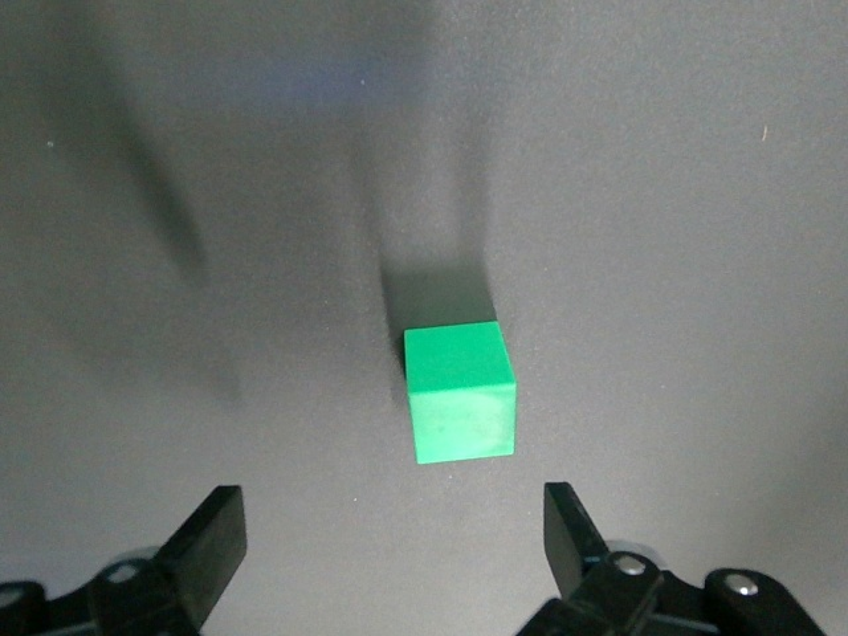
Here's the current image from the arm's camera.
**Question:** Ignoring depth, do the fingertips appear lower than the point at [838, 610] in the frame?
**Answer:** no

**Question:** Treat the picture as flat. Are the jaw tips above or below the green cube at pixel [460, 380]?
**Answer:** below

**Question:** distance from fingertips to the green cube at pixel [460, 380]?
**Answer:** roughly 4.8 centimetres

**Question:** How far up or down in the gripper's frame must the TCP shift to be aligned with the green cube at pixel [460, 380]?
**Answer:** up: 4.3 centimetres

